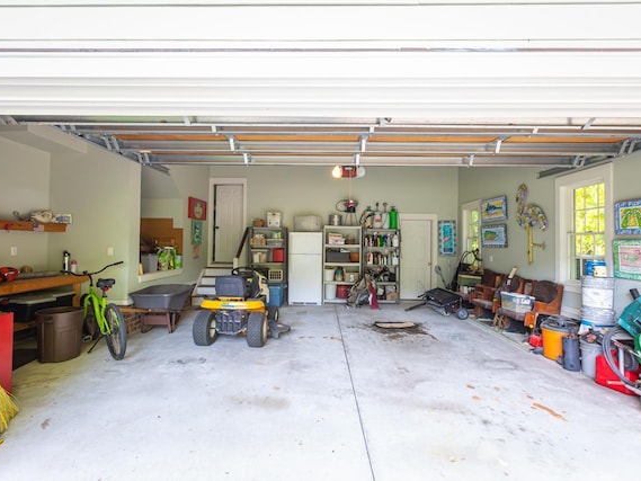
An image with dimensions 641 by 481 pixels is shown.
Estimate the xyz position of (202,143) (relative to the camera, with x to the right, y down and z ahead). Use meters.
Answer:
(-1.41, -1.15, 3.67)

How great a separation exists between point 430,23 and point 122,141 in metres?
3.79

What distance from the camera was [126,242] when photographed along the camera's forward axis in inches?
176

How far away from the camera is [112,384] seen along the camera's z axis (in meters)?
2.82

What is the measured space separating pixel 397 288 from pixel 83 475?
241 inches

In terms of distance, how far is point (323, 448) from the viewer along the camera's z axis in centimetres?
201

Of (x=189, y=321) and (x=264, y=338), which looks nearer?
(x=264, y=338)

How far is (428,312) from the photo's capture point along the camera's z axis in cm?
610

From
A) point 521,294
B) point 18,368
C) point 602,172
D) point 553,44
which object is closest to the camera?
point 553,44

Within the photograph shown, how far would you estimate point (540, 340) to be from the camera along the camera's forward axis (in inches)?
155

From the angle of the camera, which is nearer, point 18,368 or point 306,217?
point 18,368

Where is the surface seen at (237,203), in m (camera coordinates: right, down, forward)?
(-2.03, -0.90, 7.52)

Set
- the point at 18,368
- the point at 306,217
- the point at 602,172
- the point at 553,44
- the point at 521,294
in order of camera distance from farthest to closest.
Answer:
1. the point at 306,217
2. the point at 521,294
3. the point at 602,172
4. the point at 18,368
5. the point at 553,44

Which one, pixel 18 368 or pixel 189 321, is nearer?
pixel 18 368

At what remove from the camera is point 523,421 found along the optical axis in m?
2.36

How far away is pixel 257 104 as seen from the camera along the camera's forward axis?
124 centimetres

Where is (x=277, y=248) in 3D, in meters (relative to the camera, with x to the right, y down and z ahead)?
(-0.98, 0.18, 7.01)

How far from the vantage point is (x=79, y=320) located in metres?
3.43

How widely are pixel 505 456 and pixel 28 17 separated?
3198 millimetres

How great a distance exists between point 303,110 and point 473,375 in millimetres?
3122

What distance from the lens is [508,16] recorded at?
1115 mm

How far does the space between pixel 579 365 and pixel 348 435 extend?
279 centimetres

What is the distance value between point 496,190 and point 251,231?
16.3ft
